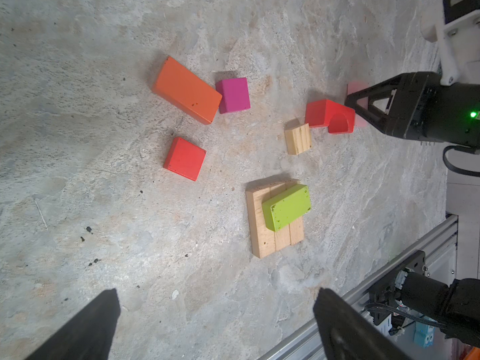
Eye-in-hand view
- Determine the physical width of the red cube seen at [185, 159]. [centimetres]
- 3.2 cm
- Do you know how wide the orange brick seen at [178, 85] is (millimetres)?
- 32 mm
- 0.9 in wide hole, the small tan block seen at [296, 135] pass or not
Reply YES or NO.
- NO
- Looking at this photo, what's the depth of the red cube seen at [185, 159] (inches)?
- 8.1 in
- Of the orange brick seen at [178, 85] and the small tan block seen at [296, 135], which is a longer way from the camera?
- the small tan block
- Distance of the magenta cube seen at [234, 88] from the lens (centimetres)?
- 22.4 cm
